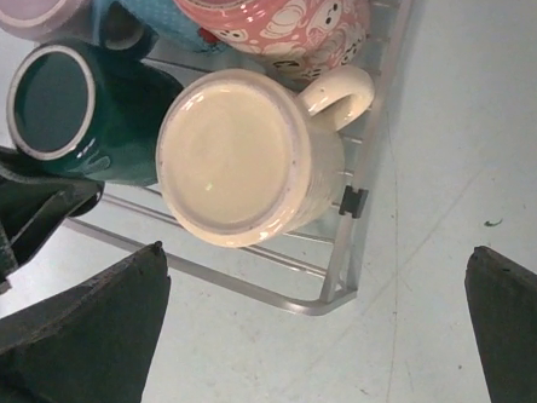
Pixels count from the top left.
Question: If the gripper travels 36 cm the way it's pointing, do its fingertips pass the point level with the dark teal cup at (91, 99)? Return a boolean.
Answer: true

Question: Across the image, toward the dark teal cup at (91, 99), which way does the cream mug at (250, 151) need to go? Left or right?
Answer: left

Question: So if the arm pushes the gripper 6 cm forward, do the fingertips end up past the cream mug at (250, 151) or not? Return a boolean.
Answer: false

